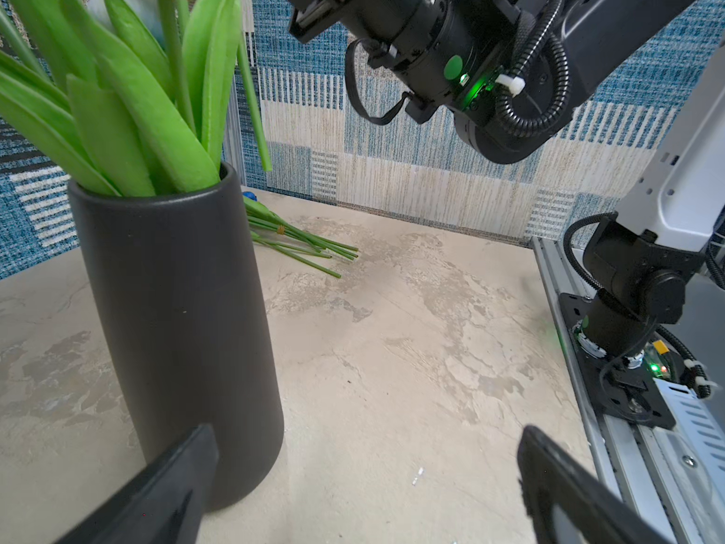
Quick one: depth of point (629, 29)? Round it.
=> 22 centimetres
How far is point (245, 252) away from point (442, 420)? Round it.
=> 24 centimetres
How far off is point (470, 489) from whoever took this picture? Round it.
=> 25 centimetres
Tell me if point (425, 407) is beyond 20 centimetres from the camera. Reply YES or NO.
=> YES
